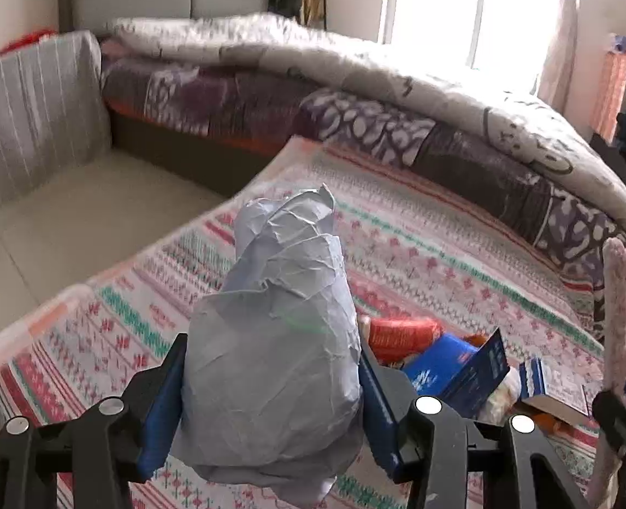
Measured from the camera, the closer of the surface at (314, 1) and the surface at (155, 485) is the surface at (155, 485).
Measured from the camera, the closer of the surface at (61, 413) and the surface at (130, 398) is the surface at (130, 398).
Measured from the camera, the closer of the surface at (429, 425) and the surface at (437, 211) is the surface at (429, 425).
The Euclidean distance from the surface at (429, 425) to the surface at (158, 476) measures 23.3 cm.
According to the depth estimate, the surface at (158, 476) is 19.8 cm from the camera.
